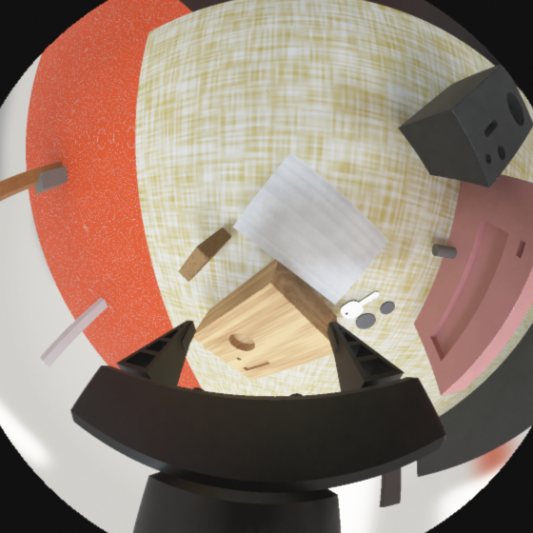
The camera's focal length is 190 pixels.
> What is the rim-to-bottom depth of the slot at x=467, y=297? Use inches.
0.3 inches
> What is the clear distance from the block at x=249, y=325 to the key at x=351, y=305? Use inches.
0.3 inches
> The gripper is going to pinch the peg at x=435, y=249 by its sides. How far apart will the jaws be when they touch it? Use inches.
0.5 inches
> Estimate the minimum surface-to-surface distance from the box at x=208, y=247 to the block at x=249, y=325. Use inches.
1.7 inches
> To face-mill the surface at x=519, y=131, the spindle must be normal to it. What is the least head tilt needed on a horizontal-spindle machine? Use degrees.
90 deg
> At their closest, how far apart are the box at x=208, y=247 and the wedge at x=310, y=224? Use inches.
0.8 inches
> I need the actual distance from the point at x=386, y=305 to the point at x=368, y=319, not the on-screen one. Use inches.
1.1 inches
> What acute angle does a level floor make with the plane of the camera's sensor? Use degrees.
31 deg
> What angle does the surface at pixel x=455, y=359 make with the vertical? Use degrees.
0 deg
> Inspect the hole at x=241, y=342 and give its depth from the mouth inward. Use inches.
0.4 inches
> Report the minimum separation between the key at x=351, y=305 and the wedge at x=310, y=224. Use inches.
0.8 inches
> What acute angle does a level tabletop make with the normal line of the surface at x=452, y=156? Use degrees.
0 deg
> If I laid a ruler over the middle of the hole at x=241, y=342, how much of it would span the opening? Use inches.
1.1 inches
